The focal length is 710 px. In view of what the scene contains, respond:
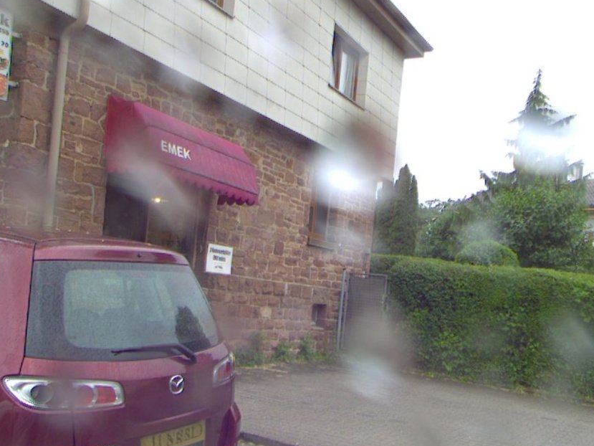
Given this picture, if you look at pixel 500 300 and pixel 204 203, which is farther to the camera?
pixel 500 300

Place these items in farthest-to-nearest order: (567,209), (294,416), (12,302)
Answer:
(567,209) > (294,416) > (12,302)

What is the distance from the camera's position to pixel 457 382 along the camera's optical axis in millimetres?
12279

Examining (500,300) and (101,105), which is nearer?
(101,105)

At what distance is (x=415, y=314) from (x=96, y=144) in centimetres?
691

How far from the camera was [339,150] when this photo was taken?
1350 cm

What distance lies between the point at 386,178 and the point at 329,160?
224 cm

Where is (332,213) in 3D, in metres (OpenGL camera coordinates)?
(0.71, 0.17, -14.18)

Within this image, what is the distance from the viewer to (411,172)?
40.3 meters

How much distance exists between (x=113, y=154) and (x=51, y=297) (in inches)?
228

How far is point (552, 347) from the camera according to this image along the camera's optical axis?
1186 centimetres

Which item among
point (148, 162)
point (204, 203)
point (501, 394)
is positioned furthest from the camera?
point (501, 394)

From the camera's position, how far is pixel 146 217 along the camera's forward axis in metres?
9.68

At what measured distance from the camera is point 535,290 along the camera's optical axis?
1213cm

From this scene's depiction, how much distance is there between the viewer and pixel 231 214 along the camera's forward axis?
11.0m

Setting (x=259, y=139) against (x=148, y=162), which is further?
(x=259, y=139)

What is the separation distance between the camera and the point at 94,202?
27.9ft

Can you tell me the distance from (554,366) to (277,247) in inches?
201

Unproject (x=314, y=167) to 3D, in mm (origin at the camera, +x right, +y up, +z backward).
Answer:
(342, 966, -13243)

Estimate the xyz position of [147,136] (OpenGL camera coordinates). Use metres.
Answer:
(-1.71, 0.94, -8.32)

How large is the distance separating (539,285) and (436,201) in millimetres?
46491

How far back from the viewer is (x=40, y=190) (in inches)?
308

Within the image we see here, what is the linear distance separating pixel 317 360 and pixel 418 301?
2.16 metres
